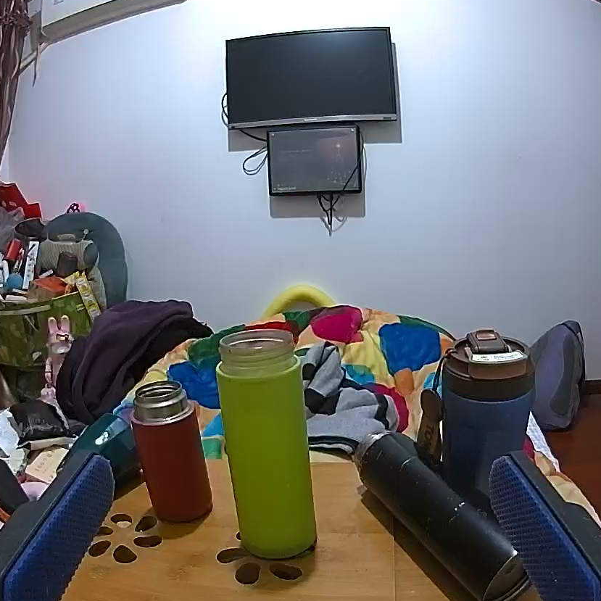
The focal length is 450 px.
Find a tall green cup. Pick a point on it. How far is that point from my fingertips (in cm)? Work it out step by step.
Where the fingertips would meet: pixel (301, 456), depth ≈ 12.9 cm
Tall green cup: pixel (262, 391), depth ≈ 30.4 cm
Ahead = object depth − fingertip depth = 30.4 − 12.9 = 17.5 cm
Right of the fingertips ≈ -2.5 cm
Down from the fingertips ≈ 0.4 cm
Straight-line distance = √(ahead² + right² + down²) = √(17.5² + (-2.5)² + 0.4²) = 17.7 cm
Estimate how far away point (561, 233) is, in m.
1.810
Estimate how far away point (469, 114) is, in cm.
173.4
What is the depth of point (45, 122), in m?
2.002
